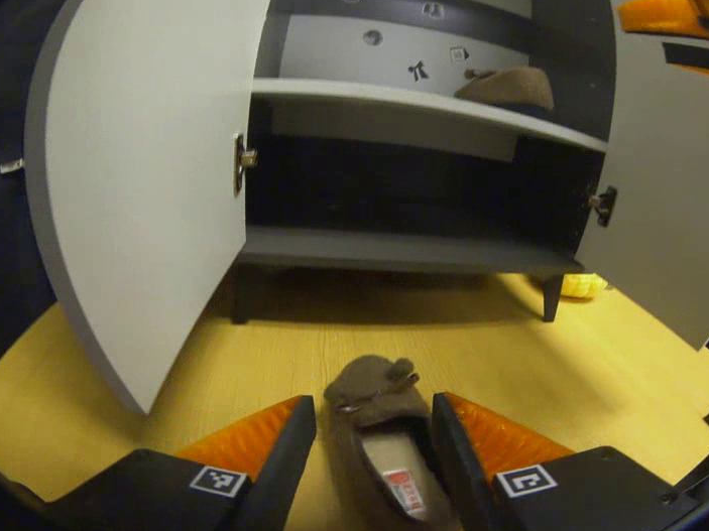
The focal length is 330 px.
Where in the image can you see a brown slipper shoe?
[385, 460]

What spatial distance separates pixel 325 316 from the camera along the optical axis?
1.433 feet

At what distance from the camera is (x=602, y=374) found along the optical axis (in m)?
0.330

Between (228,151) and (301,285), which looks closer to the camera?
(228,151)

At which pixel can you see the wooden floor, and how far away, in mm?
(497, 346), 399 mm

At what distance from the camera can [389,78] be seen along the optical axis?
497 mm

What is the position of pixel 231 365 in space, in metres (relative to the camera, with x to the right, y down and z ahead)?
(-0.141, 0.130, 0.334)

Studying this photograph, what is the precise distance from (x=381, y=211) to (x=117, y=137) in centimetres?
43.8

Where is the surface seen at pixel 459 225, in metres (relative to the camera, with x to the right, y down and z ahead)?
(0.167, -0.072, 0.489)

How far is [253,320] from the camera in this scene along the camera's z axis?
0.413 metres

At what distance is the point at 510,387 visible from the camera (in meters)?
0.327

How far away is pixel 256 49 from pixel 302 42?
30.2cm

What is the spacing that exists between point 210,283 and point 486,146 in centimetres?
56.9

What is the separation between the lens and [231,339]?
374 mm

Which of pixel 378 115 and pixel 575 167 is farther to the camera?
pixel 378 115

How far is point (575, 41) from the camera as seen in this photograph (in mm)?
317

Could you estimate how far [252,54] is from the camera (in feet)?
0.768

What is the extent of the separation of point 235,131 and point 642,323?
74.8cm
